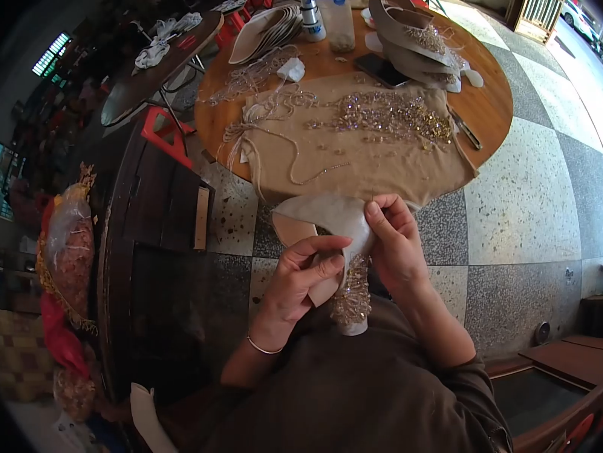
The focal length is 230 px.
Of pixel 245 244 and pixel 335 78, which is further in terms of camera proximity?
pixel 245 244

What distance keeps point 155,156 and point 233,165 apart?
1.638ft

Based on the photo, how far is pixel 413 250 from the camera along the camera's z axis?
232mm

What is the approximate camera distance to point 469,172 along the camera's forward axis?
32.6cm

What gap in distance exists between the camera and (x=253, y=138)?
45.6cm

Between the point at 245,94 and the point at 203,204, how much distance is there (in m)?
0.69

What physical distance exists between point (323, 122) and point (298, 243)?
0.28m

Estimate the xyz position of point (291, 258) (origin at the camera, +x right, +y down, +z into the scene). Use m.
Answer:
(-0.012, 0.037, 0.272)

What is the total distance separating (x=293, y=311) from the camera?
0.26 m

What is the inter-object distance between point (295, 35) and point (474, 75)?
50.6 cm

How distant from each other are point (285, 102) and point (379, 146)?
0.23m

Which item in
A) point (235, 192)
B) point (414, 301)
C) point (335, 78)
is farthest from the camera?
point (235, 192)

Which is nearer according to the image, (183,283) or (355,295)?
(355,295)

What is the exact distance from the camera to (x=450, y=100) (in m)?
0.37

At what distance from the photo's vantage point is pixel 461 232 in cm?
92.5

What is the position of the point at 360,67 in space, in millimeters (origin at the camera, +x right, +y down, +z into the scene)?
(133, -371, 435)

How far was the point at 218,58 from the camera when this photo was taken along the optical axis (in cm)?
62.7

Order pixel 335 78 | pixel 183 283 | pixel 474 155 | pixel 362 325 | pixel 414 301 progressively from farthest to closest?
pixel 183 283 > pixel 335 78 > pixel 474 155 > pixel 362 325 > pixel 414 301

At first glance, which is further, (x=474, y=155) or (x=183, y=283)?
(x=183, y=283)

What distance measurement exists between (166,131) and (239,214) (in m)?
1.23

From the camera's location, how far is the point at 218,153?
486 millimetres

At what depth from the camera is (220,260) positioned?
121.3 centimetres

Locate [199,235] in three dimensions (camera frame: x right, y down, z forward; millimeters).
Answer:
(-494, 43, 1049)
